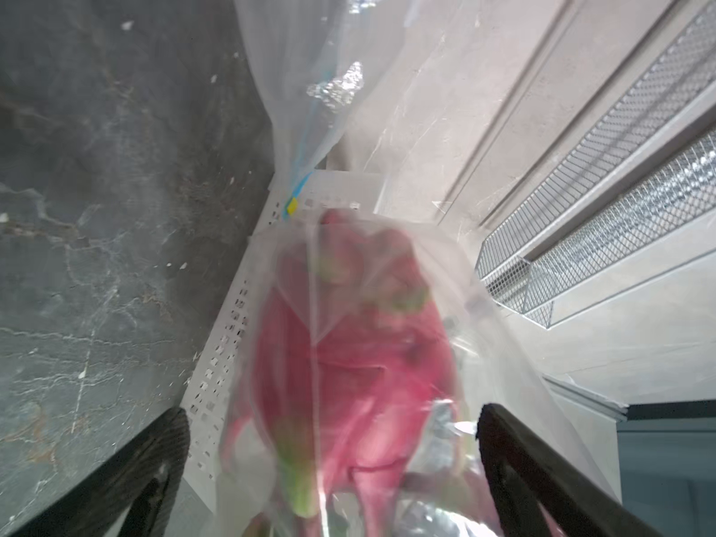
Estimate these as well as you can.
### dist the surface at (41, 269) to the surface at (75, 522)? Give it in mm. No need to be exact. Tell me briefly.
roughly 98 millimeters

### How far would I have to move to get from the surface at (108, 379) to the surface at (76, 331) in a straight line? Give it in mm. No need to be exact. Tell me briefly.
49 millimeters or so.

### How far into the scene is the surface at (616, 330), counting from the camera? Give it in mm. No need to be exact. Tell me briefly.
I'd say 652 millimeters.

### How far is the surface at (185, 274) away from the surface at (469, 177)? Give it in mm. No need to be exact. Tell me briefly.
Just about 425 millimeters.

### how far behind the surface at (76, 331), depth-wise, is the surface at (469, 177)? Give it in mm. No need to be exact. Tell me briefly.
The surface at (469, 177) is farther by 344 millimeters.

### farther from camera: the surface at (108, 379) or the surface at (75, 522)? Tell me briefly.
Looks like the surface at (108, 379).

